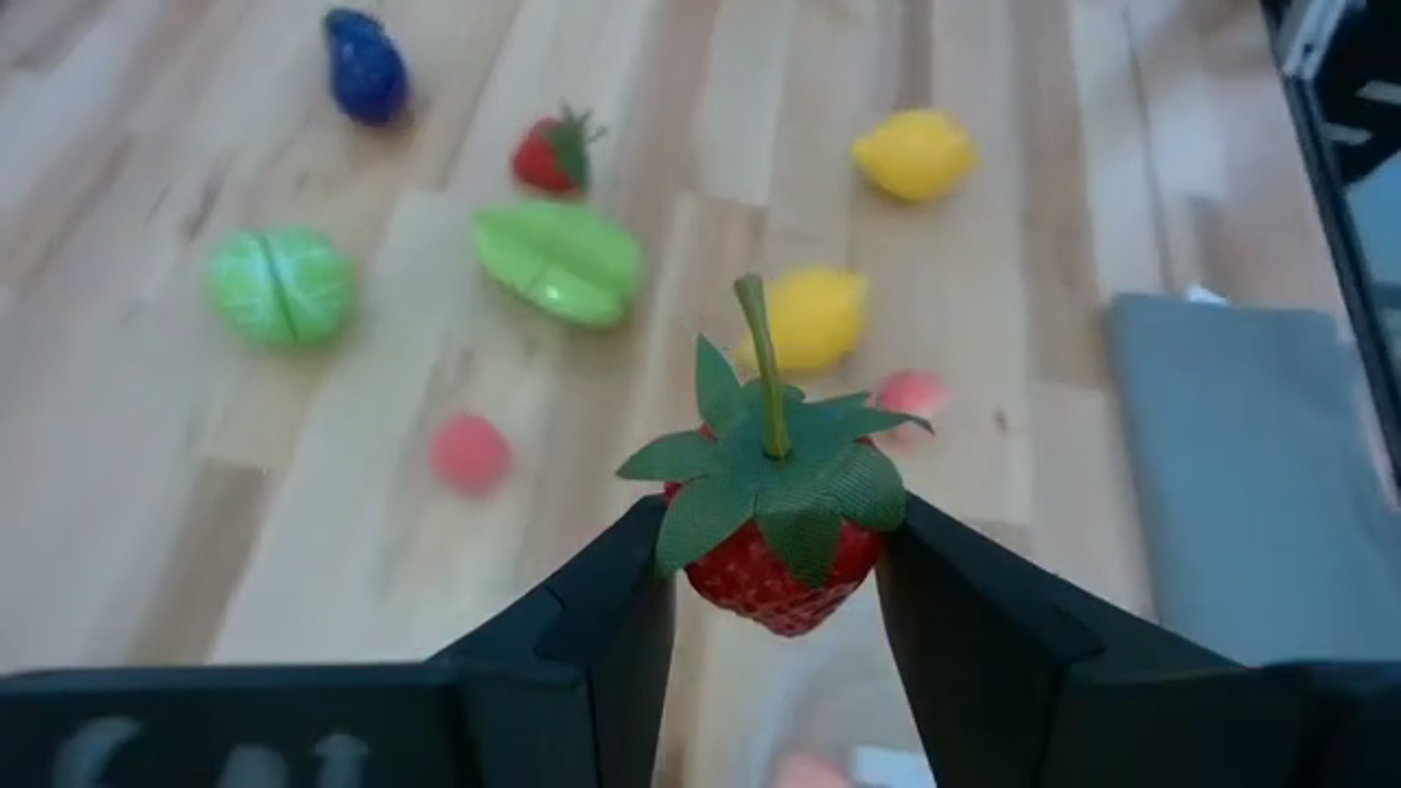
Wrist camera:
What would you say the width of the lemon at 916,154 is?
~4.9 cm
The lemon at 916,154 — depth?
~34.2 cm
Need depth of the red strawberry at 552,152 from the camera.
~32.4 cm
